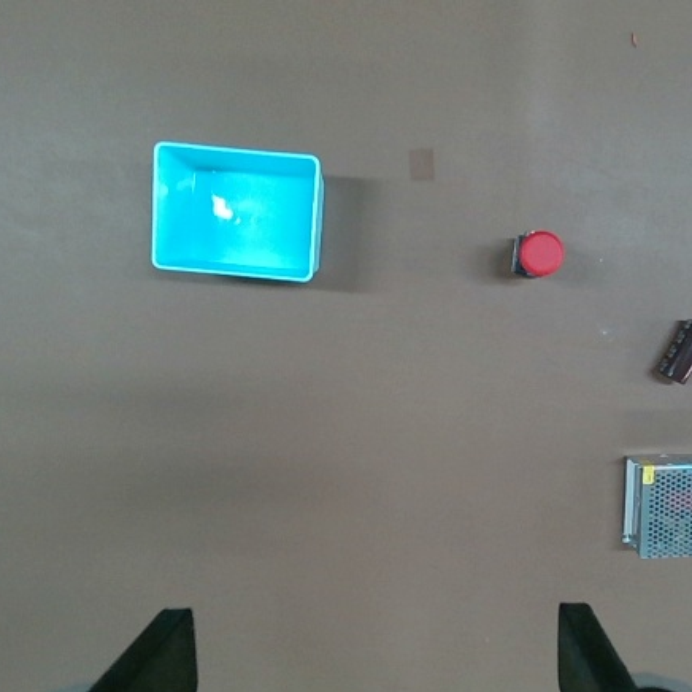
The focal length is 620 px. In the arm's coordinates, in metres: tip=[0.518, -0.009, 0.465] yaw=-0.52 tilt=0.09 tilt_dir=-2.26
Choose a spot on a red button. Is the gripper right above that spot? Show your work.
Red button: pixel (543, 253)
Going straight down, the gripper lands at: (416, 367)
Gap right in the picture ≈ 0.114 m
Gap up in the picture ≈ 0.109 m
Picture right, in the arm's axes = (cos(yaw), sin(yaw)) = (cos(-0.52), sin(-0.52)) = (0.868, -0.497)
Picture up, in the arm's axes = (-sin(yaw), cos(yaw)) = (0.497, 0.868)
Move = gap right · picture right + gap up · picture up = 0.114 · (0.868, -0.497) + 0.109 · (0.497, 0.868) = (0.153, 0.038) m
Target = tip + move = (0.518, -0.009) + (0.153, 0.038) = (0.671, 0.029) m
Distance to move = √(0.153² + 0.038²) = 0.158 m
Lined up (within 0.02 m)? 0.158 ≥ 0.02, so no
